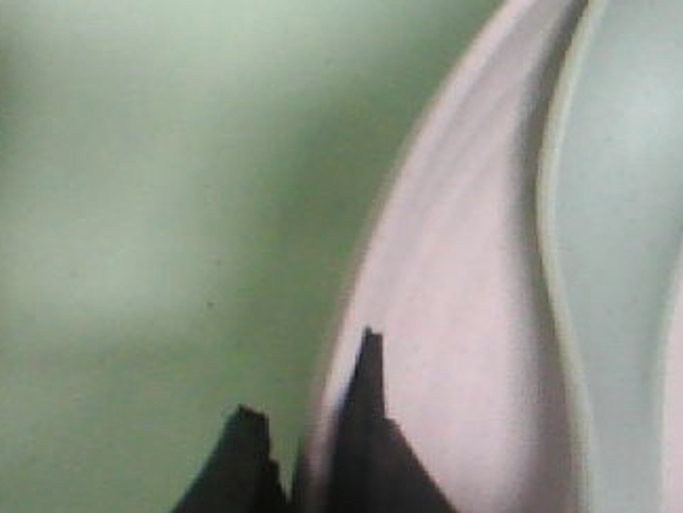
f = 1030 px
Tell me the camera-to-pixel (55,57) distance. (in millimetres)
roughly 157 millimeters
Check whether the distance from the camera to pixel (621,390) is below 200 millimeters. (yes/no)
yes
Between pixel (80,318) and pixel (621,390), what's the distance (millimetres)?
roughly 88 millimeters
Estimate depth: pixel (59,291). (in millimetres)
roughly 152 millimeters
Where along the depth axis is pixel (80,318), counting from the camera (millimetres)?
roughly 153 millimeters
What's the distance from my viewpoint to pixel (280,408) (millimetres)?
roughly 166 millimeters
